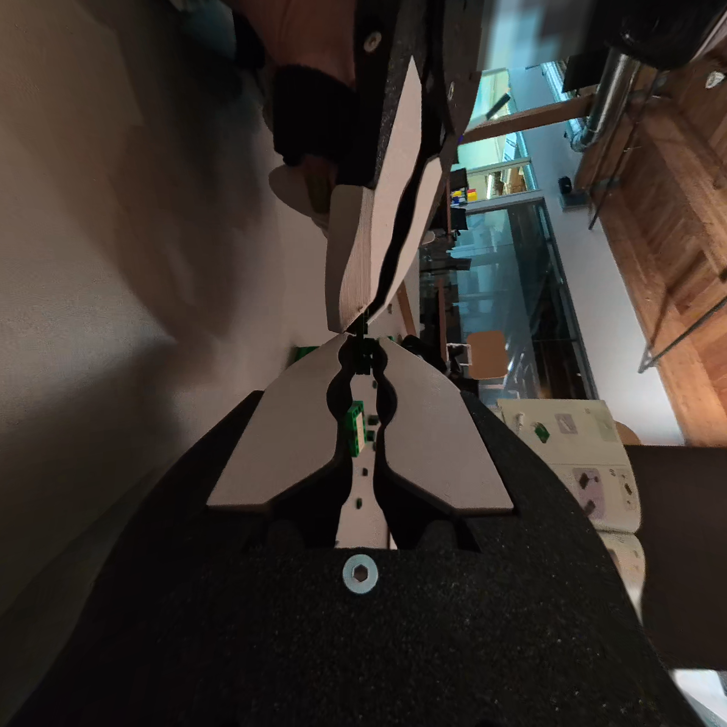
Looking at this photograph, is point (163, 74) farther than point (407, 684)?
Yes

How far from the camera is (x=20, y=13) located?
73mm

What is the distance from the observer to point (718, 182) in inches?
116.77

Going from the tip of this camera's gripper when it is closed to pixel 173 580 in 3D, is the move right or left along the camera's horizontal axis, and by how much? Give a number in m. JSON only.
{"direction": "left", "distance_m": 0.032}

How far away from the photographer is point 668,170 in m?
3.240

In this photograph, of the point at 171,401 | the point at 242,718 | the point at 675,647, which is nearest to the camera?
the point at 242,718

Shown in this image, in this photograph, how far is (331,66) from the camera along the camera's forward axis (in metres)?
0.102

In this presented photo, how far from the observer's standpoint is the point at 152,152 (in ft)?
0.346

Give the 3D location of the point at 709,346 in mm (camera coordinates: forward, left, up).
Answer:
(3254, -3686, 184)

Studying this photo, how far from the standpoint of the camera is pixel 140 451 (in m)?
0.097

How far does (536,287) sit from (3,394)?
5331mm

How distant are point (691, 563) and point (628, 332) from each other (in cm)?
449.2

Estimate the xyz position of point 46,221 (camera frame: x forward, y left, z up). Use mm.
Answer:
(77, 80, 36)

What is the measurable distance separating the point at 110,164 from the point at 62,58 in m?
0.024

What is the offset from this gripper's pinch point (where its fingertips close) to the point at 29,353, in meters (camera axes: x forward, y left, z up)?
(-0.071, 0.080, -0.007)

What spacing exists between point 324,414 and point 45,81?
11.1cm

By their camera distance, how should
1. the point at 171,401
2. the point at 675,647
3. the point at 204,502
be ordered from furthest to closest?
the point at 675,647, the point at 171,401, the point at 204,502

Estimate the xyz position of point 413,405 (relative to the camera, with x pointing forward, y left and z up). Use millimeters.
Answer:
(89, -15, -12)

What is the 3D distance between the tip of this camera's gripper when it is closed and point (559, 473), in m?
0.441

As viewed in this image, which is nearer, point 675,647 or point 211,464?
point 211,464

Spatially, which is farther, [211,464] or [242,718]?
[211,464]

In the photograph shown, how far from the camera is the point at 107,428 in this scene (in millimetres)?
88

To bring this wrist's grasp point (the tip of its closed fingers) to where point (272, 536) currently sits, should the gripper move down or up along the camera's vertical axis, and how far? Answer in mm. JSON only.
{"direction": "down", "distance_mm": 42}

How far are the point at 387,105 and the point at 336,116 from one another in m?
0.020

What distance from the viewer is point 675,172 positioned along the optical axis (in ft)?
10.364

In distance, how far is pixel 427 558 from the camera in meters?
0.051

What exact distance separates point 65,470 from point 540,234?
19.859ft
